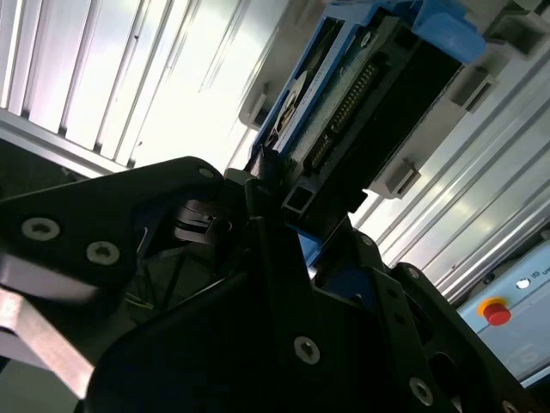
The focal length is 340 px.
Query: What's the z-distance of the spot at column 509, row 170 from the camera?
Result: 394 millimeters
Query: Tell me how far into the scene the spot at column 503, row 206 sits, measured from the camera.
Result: 419 millimeters
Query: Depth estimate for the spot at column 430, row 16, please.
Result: 86 millimeters
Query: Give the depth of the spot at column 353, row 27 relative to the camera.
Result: 117 millimeters
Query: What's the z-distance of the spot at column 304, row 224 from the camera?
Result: 118 millimeters
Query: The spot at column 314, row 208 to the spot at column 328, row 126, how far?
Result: 27 millimeters
